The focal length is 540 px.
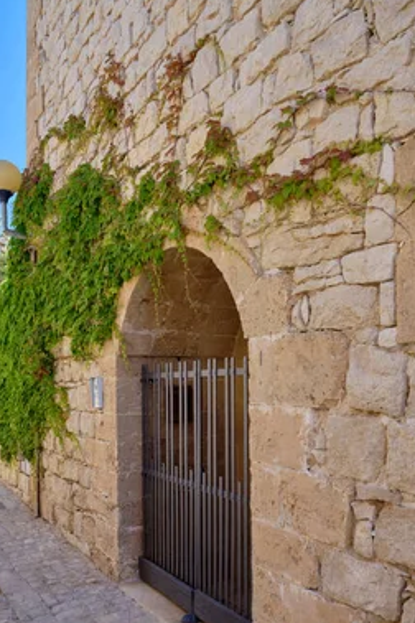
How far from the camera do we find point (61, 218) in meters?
5.26

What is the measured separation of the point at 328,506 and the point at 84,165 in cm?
375

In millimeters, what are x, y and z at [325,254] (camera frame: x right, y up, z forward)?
(524, 247, 2418)

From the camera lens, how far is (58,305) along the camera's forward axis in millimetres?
5315

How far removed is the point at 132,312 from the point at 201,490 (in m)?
1.47

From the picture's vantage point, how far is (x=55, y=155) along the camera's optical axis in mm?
5766

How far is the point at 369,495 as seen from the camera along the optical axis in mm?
2106

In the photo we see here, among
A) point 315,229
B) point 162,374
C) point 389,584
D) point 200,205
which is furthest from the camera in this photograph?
point 162,374

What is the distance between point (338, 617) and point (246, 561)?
0.96 metres

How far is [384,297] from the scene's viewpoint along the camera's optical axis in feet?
6.98

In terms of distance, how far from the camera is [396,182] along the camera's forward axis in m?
2.11

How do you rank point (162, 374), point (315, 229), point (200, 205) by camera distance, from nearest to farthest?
point (315, 229) < point (200, 205) < point (162, 374)

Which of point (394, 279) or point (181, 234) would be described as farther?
point (181, 234)

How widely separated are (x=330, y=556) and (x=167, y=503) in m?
1.93

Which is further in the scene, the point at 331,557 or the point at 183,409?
the point at 183,409

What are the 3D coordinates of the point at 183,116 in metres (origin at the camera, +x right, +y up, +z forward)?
(-0.15, 1.22, 3.56)

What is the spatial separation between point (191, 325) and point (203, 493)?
1.51 m

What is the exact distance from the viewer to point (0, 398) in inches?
277

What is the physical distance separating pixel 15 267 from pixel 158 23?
3605 mm

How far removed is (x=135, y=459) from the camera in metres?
4.31

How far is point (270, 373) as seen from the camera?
8.78 ft

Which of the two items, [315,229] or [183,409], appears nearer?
[315,229]

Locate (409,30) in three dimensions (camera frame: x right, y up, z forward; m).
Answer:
(0.76, 1.05, 2.12)
